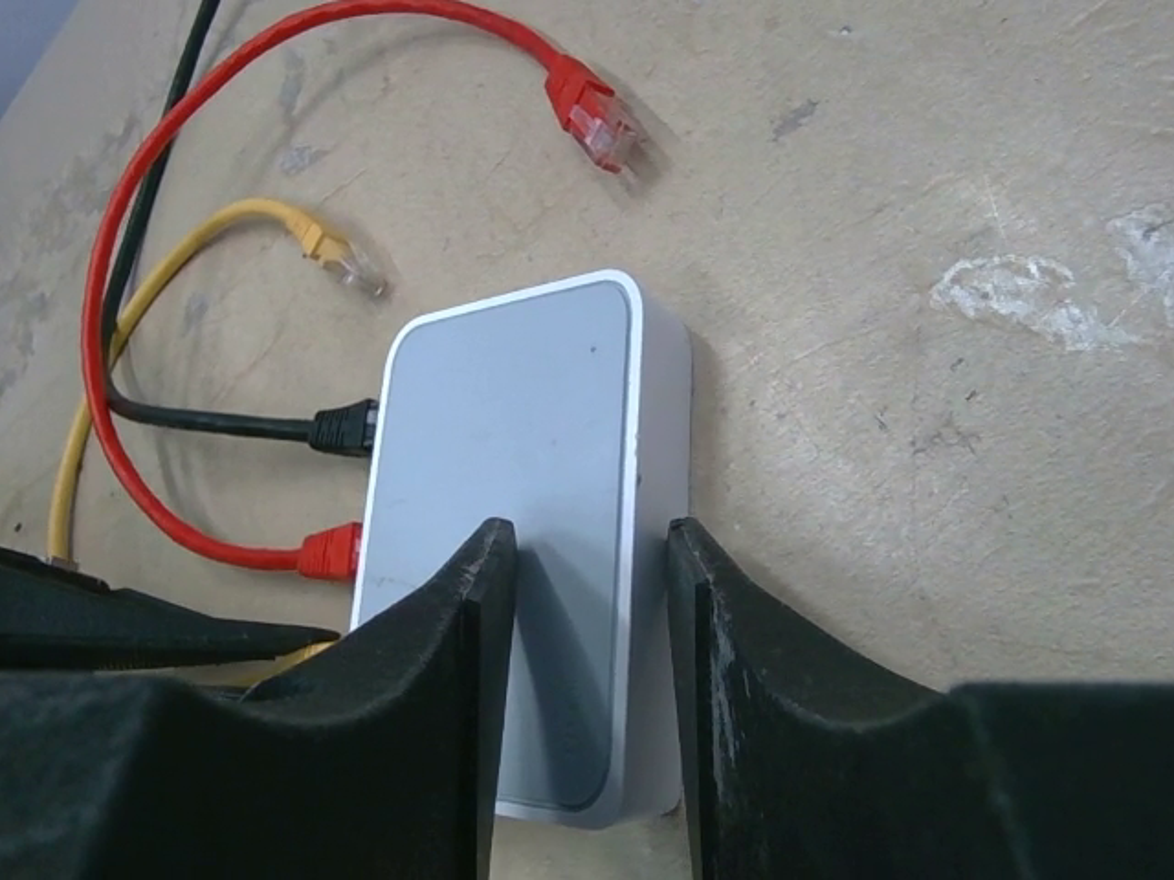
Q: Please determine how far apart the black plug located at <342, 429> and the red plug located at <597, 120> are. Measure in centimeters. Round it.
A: 10
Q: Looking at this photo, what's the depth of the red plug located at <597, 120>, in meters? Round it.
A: 0.19
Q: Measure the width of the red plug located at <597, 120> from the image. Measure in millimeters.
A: 15
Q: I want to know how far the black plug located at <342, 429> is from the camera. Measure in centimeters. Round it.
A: 20
